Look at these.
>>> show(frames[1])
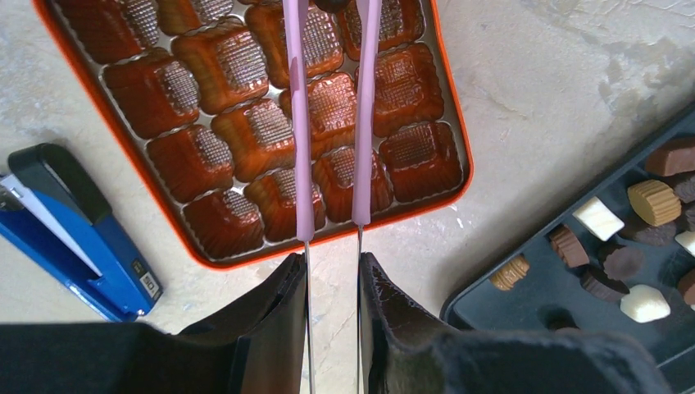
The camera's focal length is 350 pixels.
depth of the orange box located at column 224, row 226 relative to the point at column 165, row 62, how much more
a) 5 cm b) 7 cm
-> a
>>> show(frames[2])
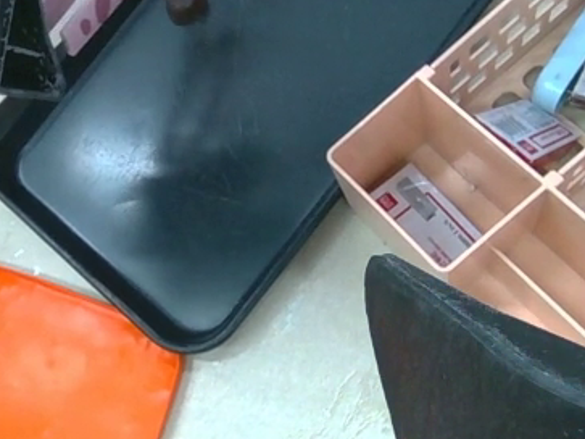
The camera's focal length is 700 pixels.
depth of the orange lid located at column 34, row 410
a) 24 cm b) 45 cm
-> b
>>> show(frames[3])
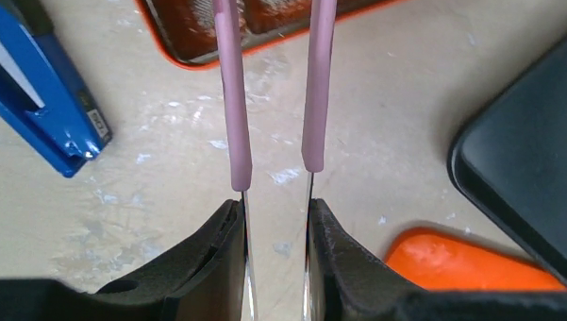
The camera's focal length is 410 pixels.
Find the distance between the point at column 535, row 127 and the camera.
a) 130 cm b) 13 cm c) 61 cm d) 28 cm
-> d
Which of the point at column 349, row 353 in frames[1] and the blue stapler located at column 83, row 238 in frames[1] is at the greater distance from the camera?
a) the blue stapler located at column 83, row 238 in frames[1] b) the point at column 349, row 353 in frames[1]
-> b
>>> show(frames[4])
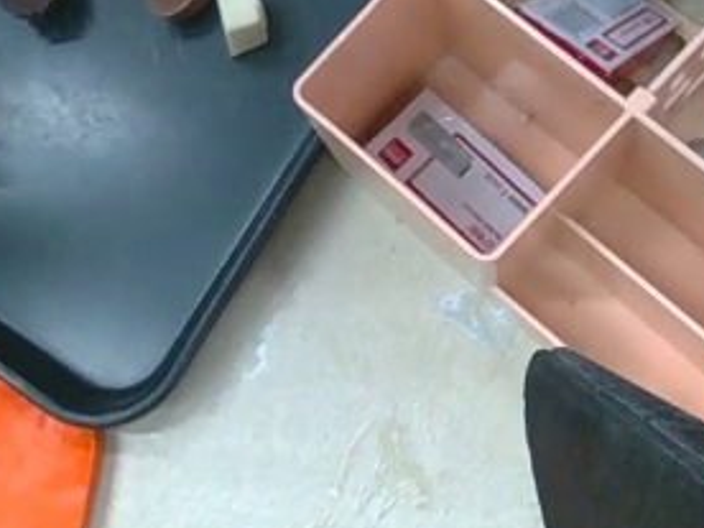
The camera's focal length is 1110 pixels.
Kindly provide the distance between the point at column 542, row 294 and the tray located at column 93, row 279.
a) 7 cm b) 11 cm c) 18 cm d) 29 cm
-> c
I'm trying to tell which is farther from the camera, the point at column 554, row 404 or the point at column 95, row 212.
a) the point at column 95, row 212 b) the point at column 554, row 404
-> a
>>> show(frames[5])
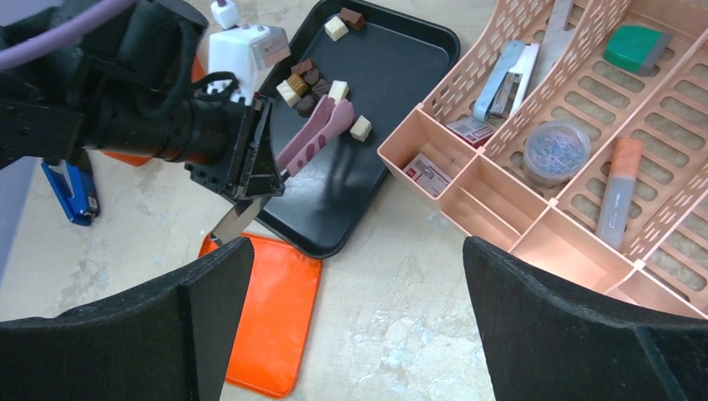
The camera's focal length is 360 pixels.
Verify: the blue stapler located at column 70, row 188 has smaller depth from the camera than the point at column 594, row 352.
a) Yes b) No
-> b
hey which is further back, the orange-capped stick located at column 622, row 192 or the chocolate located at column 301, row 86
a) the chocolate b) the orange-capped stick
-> a
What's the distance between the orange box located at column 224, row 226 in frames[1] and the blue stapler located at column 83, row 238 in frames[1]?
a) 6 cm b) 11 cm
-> b
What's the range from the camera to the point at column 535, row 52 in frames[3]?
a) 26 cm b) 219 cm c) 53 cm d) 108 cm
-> a
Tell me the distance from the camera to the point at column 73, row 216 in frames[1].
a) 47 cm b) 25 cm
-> b
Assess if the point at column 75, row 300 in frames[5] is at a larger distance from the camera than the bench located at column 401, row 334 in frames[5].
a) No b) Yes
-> b
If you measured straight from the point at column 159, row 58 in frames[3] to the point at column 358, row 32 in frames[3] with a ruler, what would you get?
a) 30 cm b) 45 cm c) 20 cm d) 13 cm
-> d
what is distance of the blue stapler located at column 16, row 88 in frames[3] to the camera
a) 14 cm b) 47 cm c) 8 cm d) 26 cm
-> d
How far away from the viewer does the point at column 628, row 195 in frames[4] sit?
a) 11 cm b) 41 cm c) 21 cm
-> b
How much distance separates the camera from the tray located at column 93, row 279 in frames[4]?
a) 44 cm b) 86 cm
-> a
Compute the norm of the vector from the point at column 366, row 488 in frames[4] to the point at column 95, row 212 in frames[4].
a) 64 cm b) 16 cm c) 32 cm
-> b
